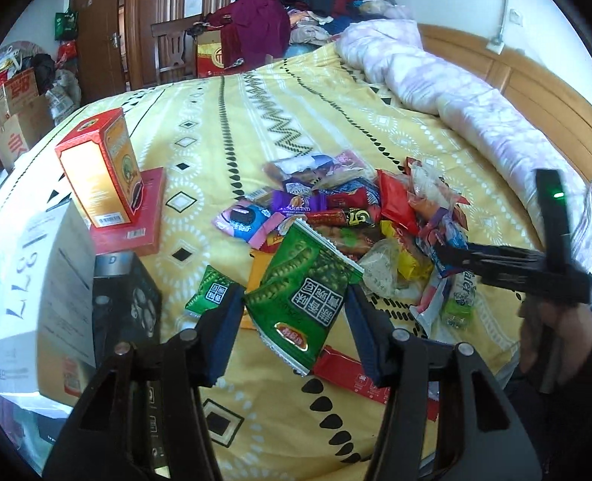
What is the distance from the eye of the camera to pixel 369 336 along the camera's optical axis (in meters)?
0.076

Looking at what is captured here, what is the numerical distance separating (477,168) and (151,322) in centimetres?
67.0

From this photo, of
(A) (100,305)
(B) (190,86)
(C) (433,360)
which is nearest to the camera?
(C) (433,360)

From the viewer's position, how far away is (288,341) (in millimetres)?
97

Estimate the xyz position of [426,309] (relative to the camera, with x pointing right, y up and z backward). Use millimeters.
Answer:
(138, -73, -209)

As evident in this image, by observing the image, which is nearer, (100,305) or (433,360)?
(433,360)

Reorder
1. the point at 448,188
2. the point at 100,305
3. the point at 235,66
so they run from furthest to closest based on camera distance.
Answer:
1. the point at 235,66
2. the point at 448,188
3. the point at 100,305

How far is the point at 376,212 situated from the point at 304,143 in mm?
259

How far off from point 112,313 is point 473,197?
579 mm

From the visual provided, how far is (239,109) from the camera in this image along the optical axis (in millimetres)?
549

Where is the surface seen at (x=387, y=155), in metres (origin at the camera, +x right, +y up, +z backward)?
(0.200, 0.182, -0.451)

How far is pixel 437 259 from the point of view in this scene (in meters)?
0.234

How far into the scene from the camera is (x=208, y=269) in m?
0.229

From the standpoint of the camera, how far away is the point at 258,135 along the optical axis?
1.487ft

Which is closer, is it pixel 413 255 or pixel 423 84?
pixel 413 255

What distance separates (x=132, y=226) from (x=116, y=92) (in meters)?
2.232

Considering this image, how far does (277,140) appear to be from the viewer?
444 millimetres

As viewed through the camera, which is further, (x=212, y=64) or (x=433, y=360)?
(x=212, y=64)

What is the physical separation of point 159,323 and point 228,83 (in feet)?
2.992

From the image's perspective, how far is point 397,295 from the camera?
239mm

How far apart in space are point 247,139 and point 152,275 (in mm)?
333

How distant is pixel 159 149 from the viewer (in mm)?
386

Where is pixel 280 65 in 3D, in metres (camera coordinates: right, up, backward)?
(-0.075, 0.925, -0.971)
